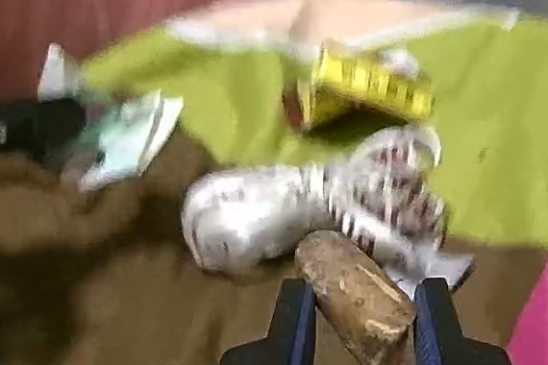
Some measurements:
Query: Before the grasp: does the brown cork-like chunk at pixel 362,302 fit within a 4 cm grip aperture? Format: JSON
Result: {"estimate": true}
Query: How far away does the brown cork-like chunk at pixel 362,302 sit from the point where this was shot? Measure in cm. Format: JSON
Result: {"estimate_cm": 11.7}
